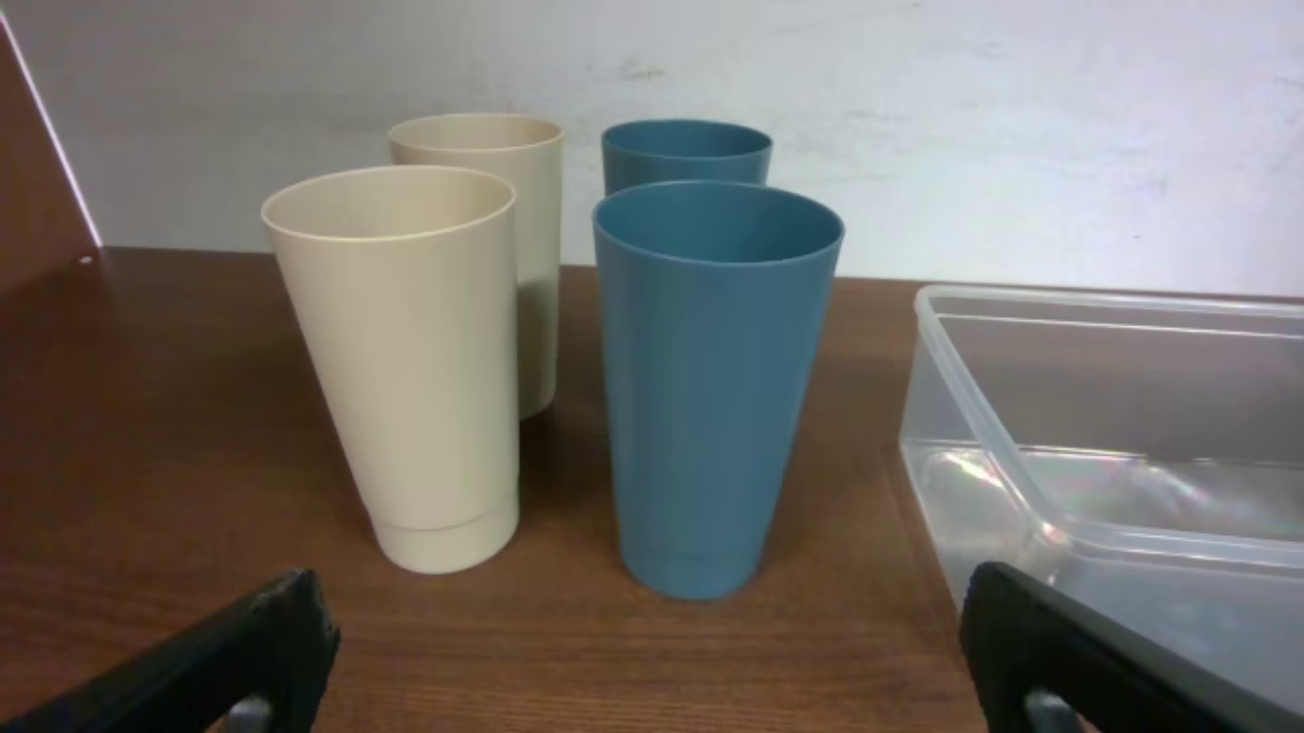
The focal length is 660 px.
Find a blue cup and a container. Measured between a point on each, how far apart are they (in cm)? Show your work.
Blue cup: at (726, 347), depth ≈ 21.7 cm
Container: at (1103, 428), depth ≈ 38.3 cm
Gap across the image ≈ 24.3 cm
Depth gap = 38.3 - 21.7 = 16.6 cm
Straight-line distance = √(gap across the image² + depth gap²) = √(24.3² + 16.6²) = 29.4 cm
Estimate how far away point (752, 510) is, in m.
0.27
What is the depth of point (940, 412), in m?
0.32
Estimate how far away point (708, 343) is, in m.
0.22
